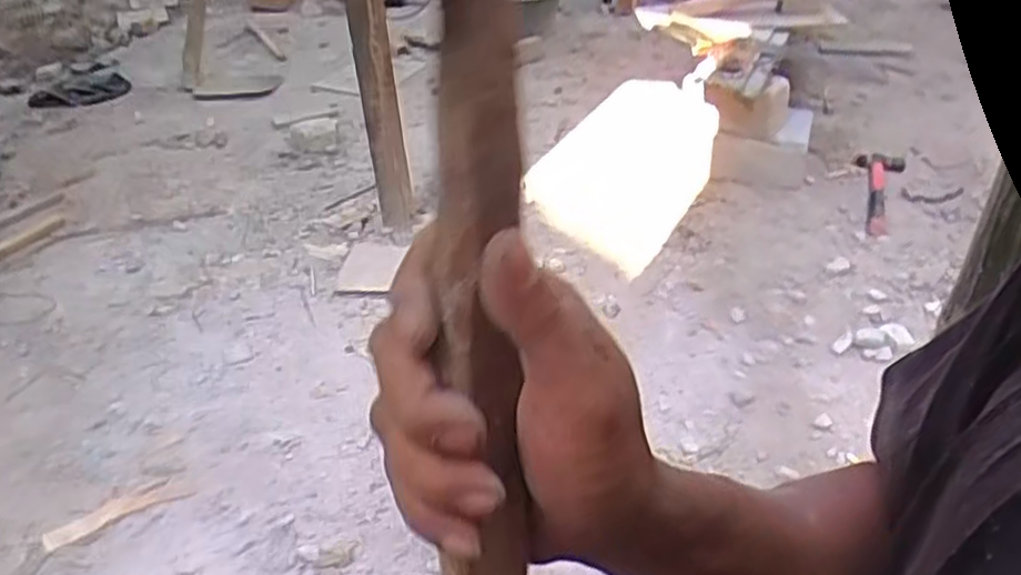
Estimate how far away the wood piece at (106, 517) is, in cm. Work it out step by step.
Edges: (41, 543), (187, 483)
Actual size across the view ≈ 21.1 cm
Apparent size = √((187 - 41)² + (543 - 483)²) = 158 px
Focal length ≈ 820 px
Distance = focal length × actual size / apparent size = 820 × 21.1 / 158 = 109.5 cm
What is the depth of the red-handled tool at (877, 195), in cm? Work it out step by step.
Edges: (894, 156), (871, 236)
Actual size across the view ≈ 17.3 cm
Apparent size = √((894 - 871)² + (236 - 156)²) = 83 px
Distance = focal length × actual size / apparent size = 820 × 17.3 / 83 = 170.9 cm
